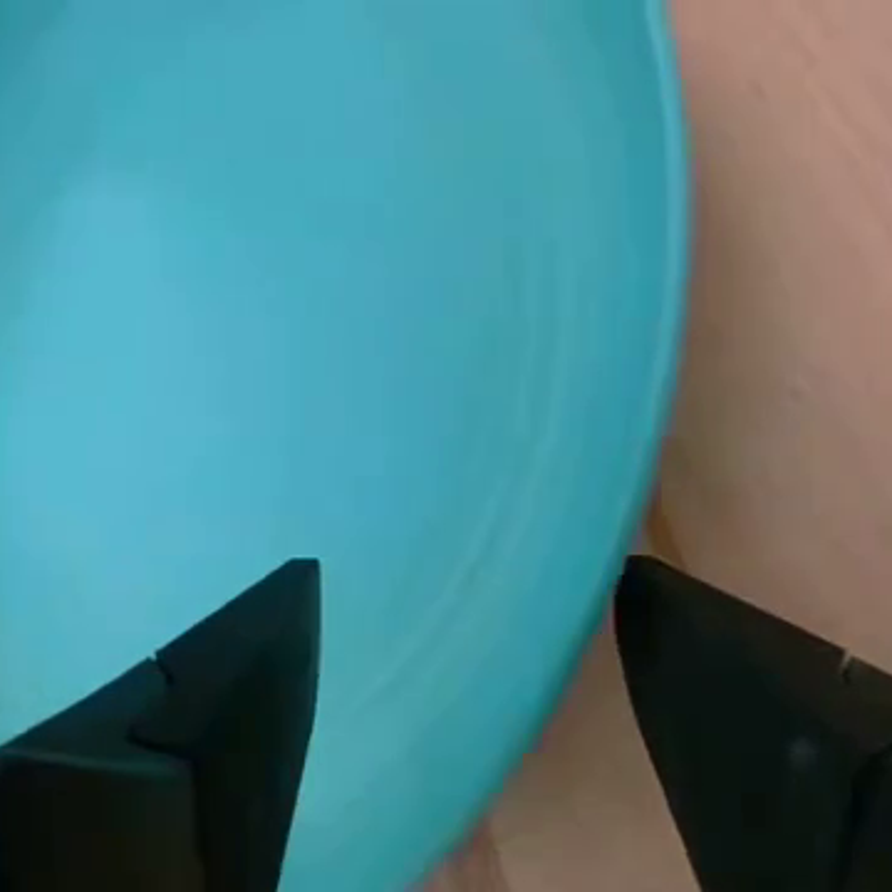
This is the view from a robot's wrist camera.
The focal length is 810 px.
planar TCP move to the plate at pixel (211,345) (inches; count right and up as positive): -1.9, +0.6
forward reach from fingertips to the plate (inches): 3.0
